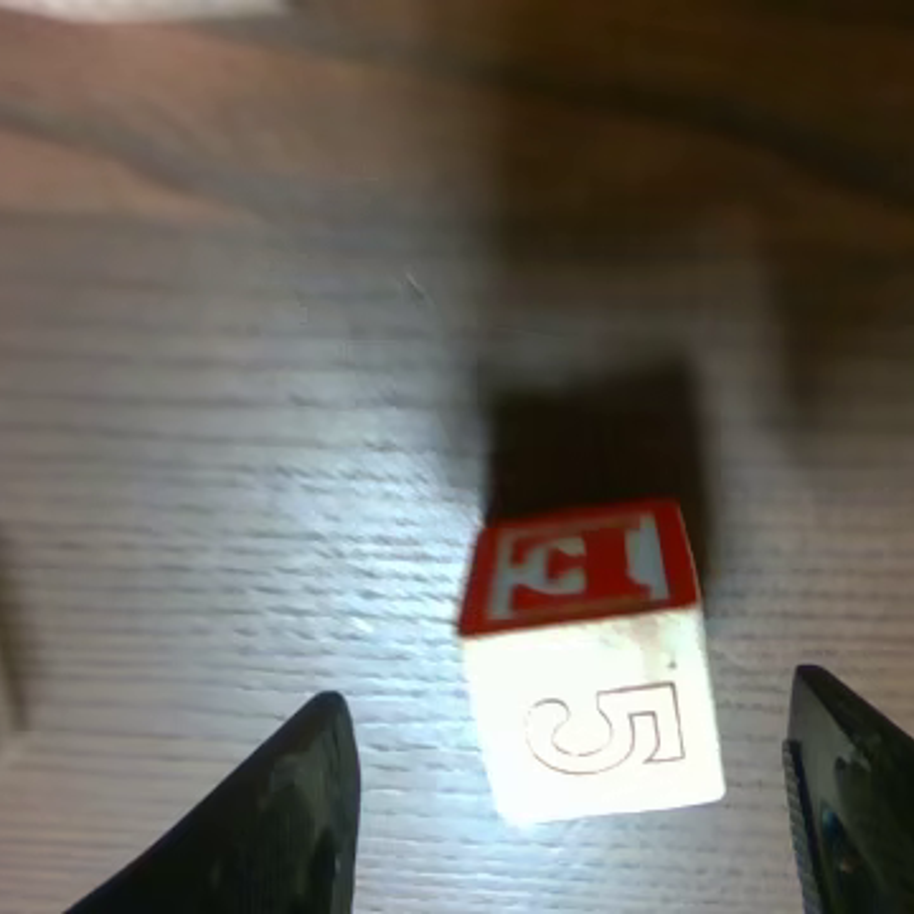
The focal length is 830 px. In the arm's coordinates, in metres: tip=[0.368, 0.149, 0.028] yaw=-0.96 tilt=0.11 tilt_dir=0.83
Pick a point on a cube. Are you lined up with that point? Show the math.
Cube: pixel (590, 666)
Where the gripper would land: (550, 726)
Offset right in the picture ≈ 0.004 m
Offset up in the picture ≈ 0.008 m
Picture right, in the arm's axes = (cos(yaw), sin(yaw)) = (cos(-0.96), sin(-0.96)) = (0.574, -0.819)
Picture up, in the arm's axes = (-sin(yaw), cos(yaw)) = (0.819, 0.574)
Move = offset right * picture right + offset up * picture up = 0.004 * (0.574, -0.819) + 0.008 * (0.819, 0.574) = (0.009, 0.001) m
Target = tip + move = (0.368, 0.149) + (0.009, 0.001) = (0.377, 0.150) m
Length of the move = sqrt(0.009^2 + 0.001^2) = 0.009 m
Lined up (within 0.02 m)? 0.009 < 0.02, so yes
